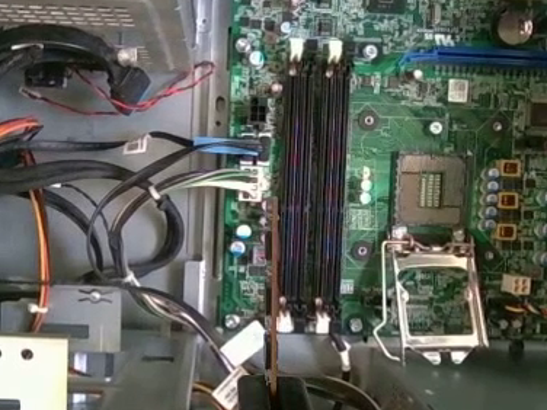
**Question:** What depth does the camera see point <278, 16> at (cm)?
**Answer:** 32.8

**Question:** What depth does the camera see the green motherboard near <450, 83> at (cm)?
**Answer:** 33.9

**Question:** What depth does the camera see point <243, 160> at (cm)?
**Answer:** 31.1

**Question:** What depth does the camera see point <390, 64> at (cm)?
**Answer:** 33.5

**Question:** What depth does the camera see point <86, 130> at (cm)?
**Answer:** 33.0

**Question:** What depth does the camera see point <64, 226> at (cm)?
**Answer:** 32.8

